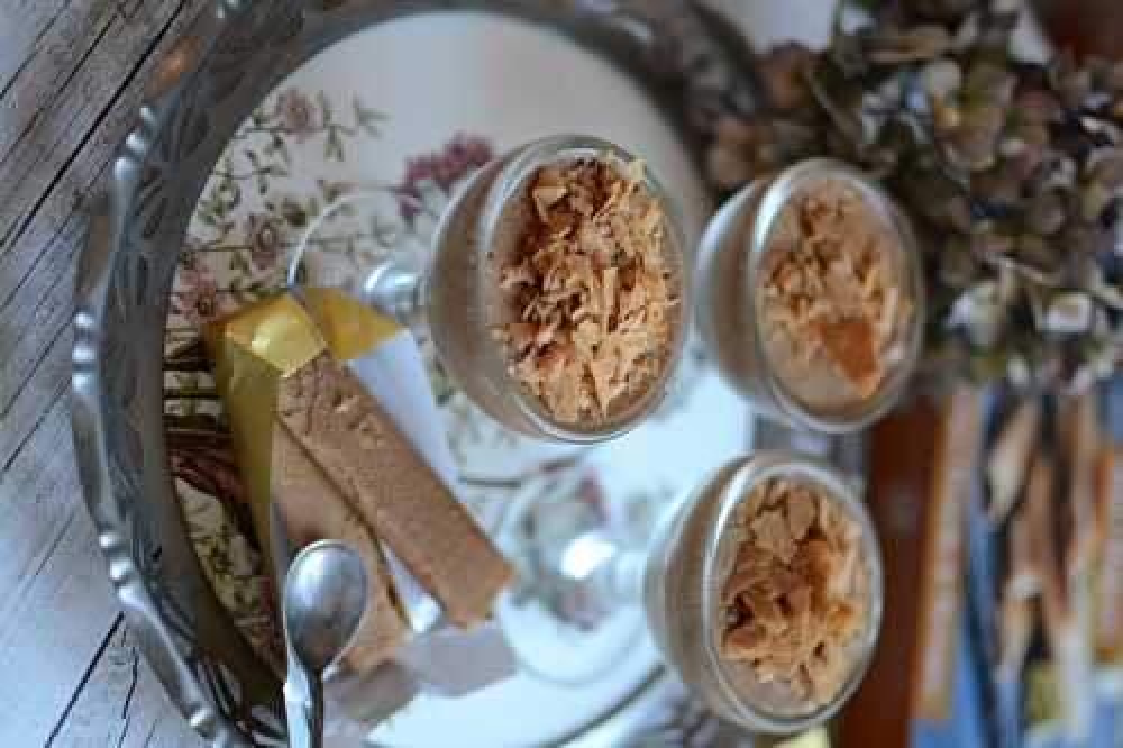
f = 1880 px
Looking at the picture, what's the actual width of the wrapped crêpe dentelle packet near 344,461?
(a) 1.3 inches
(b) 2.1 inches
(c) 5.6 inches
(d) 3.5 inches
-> (b) 2.1 inches
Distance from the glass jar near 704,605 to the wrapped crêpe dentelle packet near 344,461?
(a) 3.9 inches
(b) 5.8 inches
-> (a) 3.9 inches
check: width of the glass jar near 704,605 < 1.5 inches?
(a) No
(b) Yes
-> (a) No
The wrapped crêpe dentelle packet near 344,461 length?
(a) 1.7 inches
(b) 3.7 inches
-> (b) 3.7 inches
